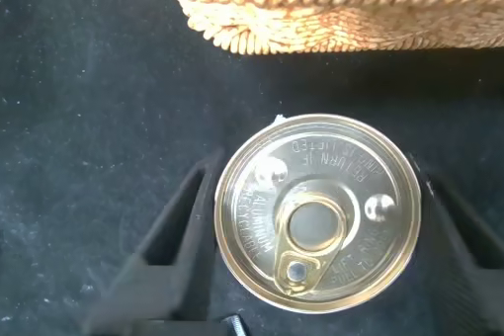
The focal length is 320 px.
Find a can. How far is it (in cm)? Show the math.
Location: (318, 213)
Edges: (214, 213), (420, 213)
Span in pixels = 420 - 214 = 206 px
Physical span ≈ 7.1 cm
Distance = focal length · physical span / span in pixels = 320 · 7.1 / 206 = 11.0 cm
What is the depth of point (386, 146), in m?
0.110
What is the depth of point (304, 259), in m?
0.111
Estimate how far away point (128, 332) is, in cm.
6.8
